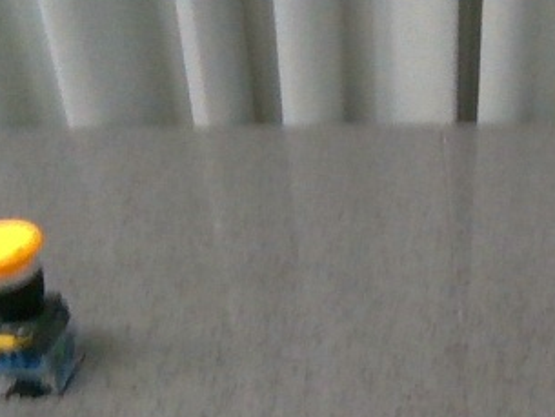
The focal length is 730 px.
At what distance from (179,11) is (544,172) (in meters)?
0.339

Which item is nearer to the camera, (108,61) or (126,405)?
(126,405)

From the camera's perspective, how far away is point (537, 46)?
63.1 centimetres

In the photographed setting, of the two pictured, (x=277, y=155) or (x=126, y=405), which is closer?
(x=126, y=405)

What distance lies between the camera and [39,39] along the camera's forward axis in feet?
2.322

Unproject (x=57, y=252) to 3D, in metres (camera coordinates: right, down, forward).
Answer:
(-0.137, 0.029, 0.482)

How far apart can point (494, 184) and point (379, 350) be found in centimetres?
22.0

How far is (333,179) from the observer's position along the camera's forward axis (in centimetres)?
55.5

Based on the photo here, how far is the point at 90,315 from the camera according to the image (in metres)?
0.410

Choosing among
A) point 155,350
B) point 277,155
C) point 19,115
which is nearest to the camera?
point 155,350

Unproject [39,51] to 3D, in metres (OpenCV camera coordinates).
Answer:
(-0.212, -0.139, 0.716)

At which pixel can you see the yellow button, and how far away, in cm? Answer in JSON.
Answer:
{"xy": [10, 310], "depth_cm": 33.1}

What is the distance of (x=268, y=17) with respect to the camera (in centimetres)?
67.3

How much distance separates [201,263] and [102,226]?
9.2cm

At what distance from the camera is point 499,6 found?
2.005 feet

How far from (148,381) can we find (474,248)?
0.213 meters

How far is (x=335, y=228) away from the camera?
18.90 inches

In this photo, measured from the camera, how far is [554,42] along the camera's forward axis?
0.631 metres
